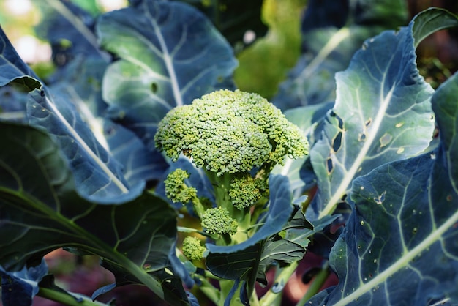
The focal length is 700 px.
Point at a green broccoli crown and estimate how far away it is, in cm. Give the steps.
Location: (229, 133)
Opposite edges: (157, 129), (305, 137)
Span in the image = sqrt((305 - 157)**2 + (137 - 129)**2) = 148 px
Physical span ~ 11.8 cm
Depth = focal length * physical span / span in the image = 700 * 11.8 / 148 = 55.8 cm
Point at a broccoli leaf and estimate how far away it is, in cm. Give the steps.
Location: (372, 116)
Opposite edges: (313, 219), (432, 9)
Span in the image = sqrt((432 - 313)**2 + (219 - 9)**2) = 241 px
Physical span ~ 21.2 cm
Depth = focal length * physical span / span in the image = 700 * 21.2 / 241 = 61.6 cm
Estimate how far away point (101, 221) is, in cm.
48.1
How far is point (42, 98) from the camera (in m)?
0.552
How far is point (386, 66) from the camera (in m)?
0.621
